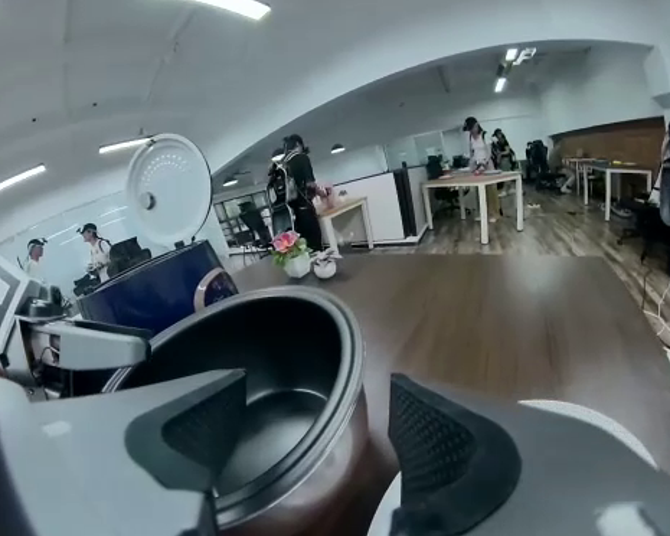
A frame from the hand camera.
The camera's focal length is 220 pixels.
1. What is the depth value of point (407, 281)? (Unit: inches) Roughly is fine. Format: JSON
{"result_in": 19}
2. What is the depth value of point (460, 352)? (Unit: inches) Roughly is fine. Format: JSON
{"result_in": 10}
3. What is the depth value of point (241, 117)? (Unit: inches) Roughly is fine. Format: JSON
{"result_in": 129}
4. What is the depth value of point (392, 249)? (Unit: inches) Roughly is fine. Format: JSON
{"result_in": 111}
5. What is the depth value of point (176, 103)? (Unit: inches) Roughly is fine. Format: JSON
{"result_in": 119}
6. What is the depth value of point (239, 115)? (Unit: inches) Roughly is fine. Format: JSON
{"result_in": 128}
